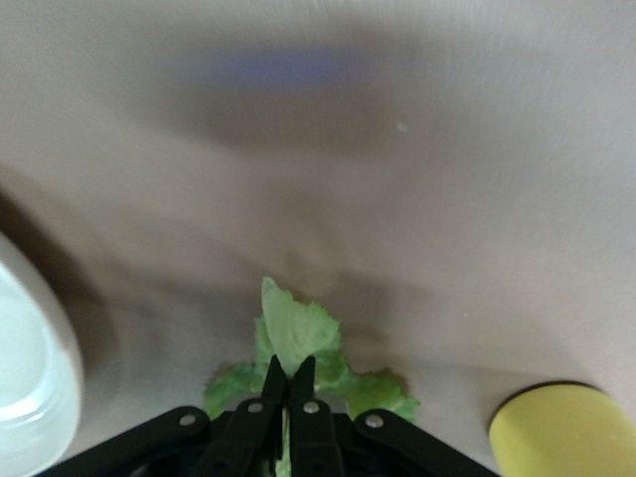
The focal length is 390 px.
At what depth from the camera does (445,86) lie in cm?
12.5

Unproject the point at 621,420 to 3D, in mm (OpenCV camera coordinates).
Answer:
(134, 81, 170)

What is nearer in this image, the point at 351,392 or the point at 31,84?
the point at 31,84

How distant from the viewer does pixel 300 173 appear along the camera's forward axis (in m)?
0.141

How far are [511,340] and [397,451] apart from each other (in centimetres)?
10.0

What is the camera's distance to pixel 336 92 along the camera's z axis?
128 millimetres

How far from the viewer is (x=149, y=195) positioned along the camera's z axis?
5.83 inches

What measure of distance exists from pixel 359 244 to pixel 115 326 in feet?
0.395

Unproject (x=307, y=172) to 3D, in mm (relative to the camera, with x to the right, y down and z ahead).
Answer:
(-5, -25, 141)

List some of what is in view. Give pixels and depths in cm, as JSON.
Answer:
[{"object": "lettuce", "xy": [294, 333], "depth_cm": 15.6}]

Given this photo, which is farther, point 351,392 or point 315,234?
point 351,392

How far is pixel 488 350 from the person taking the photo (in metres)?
0.175

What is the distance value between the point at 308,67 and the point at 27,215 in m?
0.127

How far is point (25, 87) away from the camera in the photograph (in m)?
0.132

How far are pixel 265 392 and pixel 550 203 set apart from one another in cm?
12.3

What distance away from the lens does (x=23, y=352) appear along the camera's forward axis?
17.9 centimetres

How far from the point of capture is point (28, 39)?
4.93 inches

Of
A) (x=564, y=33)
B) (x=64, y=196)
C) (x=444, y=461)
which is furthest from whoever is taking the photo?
(x=64, y=196)
